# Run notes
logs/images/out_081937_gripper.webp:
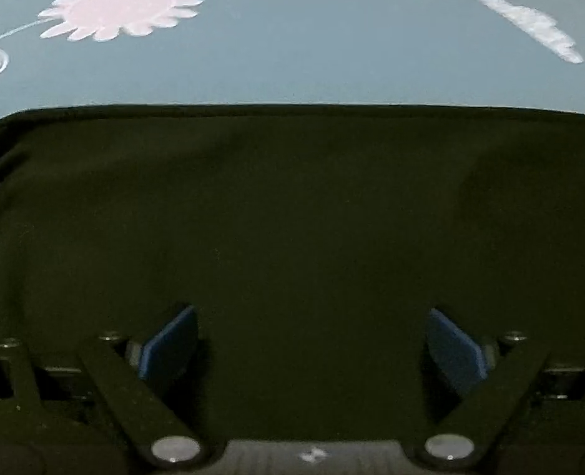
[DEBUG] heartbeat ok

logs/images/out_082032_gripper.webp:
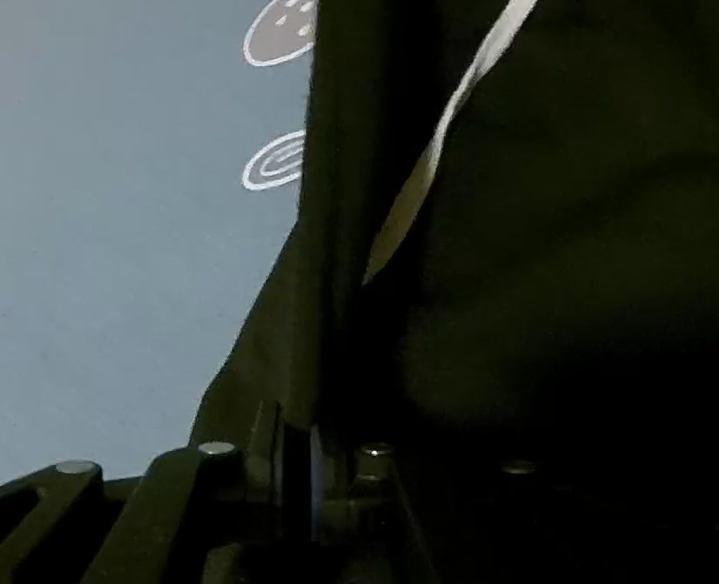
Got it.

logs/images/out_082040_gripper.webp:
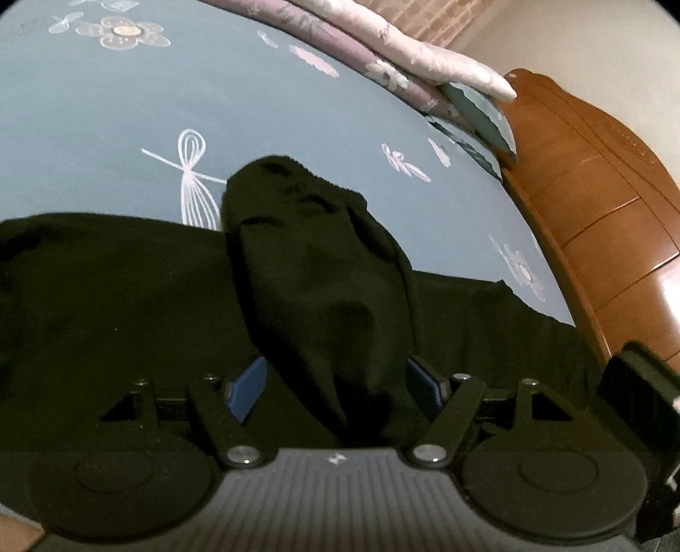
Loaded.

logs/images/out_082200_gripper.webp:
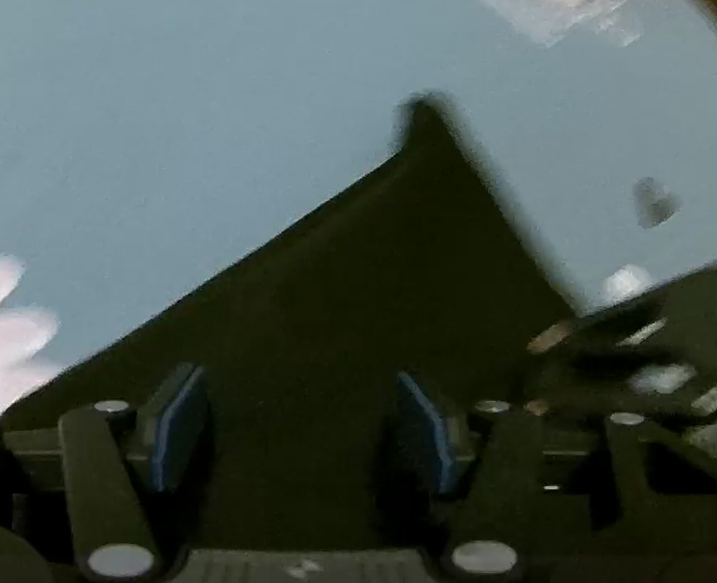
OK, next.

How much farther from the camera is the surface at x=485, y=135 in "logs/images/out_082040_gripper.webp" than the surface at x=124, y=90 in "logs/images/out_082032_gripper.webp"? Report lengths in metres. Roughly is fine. 0.73 m
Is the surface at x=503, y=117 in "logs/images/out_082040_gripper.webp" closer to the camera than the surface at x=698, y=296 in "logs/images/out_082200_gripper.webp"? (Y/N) N
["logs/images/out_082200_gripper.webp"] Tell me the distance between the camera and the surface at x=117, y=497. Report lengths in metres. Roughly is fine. 0.07 m
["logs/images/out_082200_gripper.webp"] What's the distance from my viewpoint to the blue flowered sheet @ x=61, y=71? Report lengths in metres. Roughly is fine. 0.23 m
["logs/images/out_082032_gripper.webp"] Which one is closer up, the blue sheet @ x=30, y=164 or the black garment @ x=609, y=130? the black garment
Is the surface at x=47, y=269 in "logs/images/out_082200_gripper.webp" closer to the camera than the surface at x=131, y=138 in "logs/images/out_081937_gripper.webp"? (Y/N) Y
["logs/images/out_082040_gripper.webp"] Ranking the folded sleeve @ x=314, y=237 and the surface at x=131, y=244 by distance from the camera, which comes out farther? the folded sleeve @ x=314, y=237
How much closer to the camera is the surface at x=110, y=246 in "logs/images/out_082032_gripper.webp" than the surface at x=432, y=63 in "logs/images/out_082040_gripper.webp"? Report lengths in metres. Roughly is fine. 0.56 m
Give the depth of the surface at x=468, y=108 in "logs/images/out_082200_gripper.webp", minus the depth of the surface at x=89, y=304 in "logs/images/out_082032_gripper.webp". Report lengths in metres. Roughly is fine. 0.05 m
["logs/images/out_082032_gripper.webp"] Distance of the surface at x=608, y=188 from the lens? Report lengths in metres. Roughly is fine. 0.19 m
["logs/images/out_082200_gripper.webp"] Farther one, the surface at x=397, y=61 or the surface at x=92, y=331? the surface at x=397, y=61
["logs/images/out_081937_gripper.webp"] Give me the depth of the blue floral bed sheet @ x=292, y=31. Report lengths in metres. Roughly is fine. 0.33 m
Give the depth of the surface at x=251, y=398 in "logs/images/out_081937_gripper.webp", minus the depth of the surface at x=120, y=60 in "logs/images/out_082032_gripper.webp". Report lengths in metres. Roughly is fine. -0.19 m
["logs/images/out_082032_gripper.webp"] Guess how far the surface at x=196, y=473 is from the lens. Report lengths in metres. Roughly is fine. 0.09 m
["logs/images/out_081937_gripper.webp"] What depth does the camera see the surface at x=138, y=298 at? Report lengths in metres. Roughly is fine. 0.17 m
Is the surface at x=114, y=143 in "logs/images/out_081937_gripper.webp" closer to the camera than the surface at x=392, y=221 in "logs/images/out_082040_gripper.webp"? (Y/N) Y
